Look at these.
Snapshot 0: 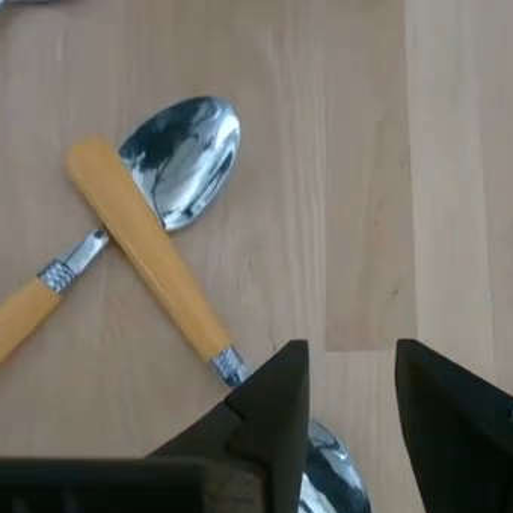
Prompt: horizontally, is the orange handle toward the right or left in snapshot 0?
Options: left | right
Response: left

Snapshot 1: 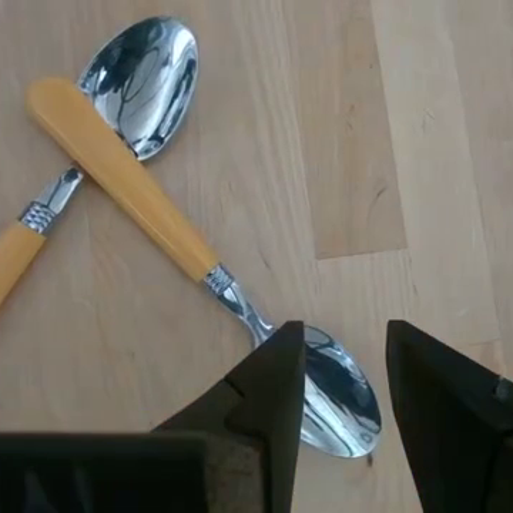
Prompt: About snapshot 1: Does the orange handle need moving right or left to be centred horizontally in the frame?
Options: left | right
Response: right

